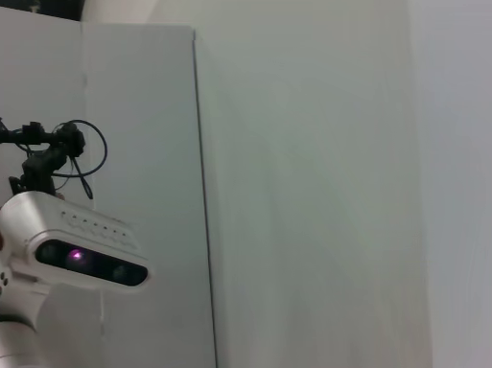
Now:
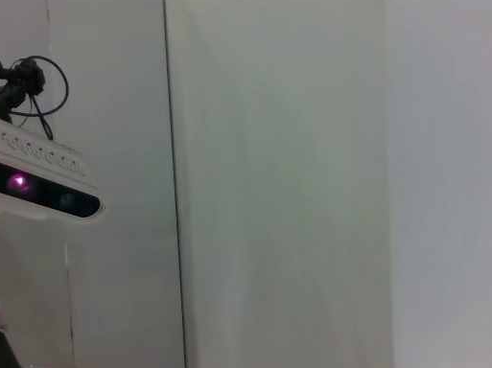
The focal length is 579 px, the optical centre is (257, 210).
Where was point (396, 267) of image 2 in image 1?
[434, 324]
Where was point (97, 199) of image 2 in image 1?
[145, 269]
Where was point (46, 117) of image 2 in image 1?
[86, 177]
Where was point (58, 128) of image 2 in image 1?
[95, 186]
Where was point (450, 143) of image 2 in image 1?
[483, 200]
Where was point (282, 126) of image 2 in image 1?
[313, 181]
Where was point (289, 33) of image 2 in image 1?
[317, 91]
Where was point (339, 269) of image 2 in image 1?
[375, 323]
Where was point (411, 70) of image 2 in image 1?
[441, 129]
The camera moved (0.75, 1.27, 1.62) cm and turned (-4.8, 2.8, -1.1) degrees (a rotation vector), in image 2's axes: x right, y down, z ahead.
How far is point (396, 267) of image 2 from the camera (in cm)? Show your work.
In image 1: (434, 324)
Lens distortion: small
With the camera's turn undone = (434, 324) rotated by (4.8, -2.8, 1.1) degrees = (400, 276)
Disparity in y = 276 - 267 = 9 px, too small to triangulate
Depth by eye ≈ 72.1 cm
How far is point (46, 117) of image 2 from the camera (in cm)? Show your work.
In image 1: (86, 177)
Lens distortion: small
With the camera's turn undone = (86, 177) rotated by (4.8, -2.8, 1.1) degrees = (54, 123)
Disparity in x = 54 - 46 = 8 px, too small to triangulate
Depth by eye ≈ 158.5 cm
